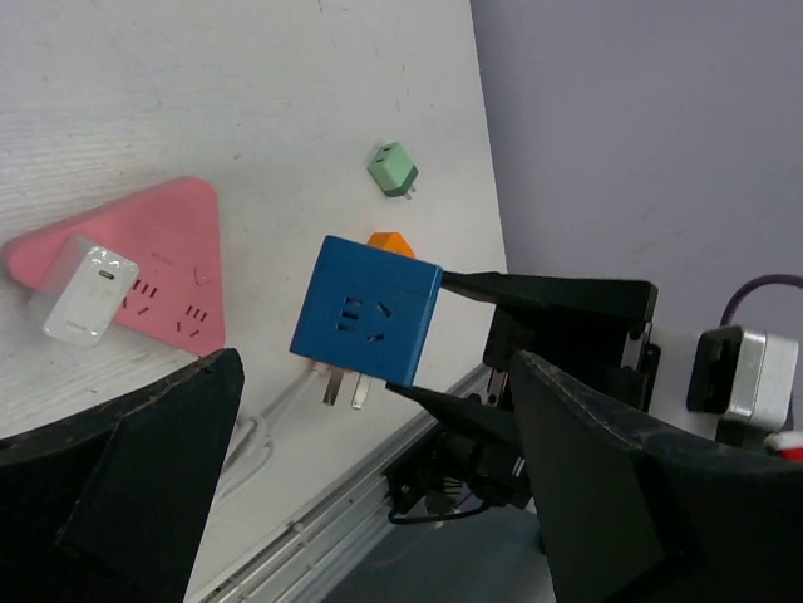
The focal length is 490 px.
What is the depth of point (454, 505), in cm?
66.9
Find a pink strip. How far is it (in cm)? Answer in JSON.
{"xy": [163, 270], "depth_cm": 34.4}
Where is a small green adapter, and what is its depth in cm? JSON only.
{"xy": [393, 170], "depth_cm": 52.8}
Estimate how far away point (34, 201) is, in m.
0.32
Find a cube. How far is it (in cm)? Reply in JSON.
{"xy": [366, 312], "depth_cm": 22.7}
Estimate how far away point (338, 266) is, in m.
0.23
